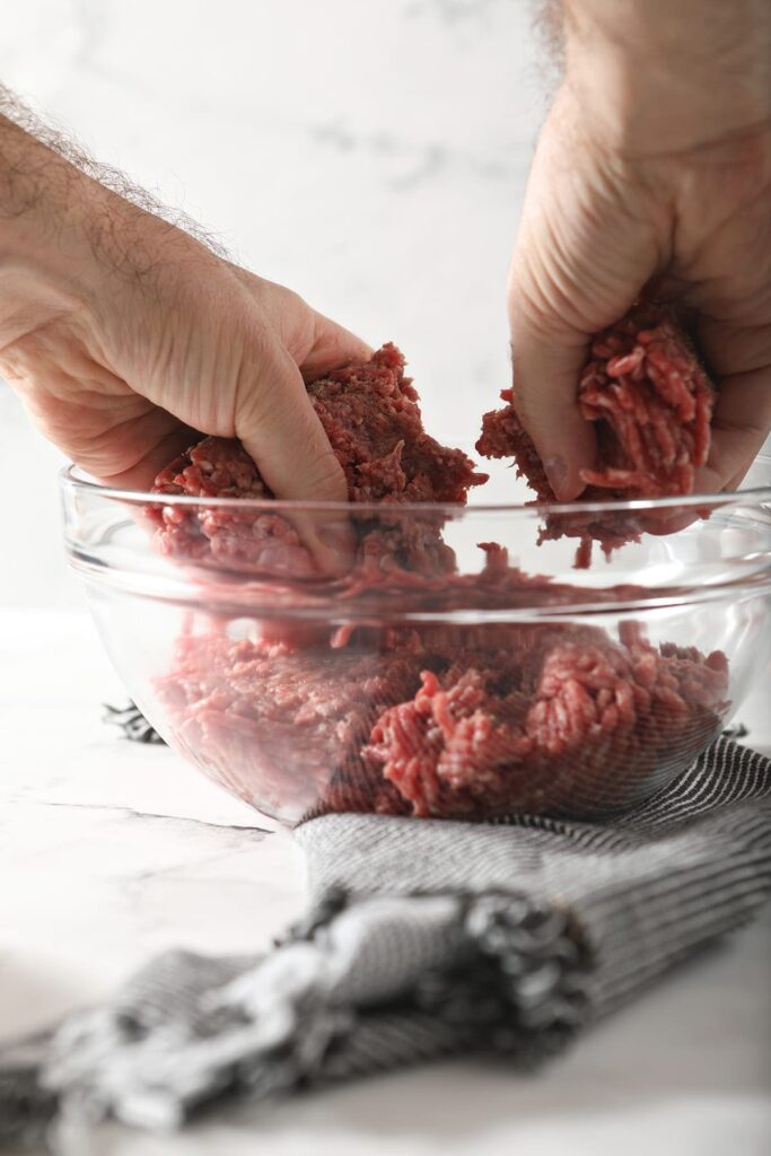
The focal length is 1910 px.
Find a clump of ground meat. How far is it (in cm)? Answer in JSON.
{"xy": [443, 719], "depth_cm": 63.7}
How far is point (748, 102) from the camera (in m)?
0.625
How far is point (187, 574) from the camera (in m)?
0.654
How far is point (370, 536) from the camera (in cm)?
61.3
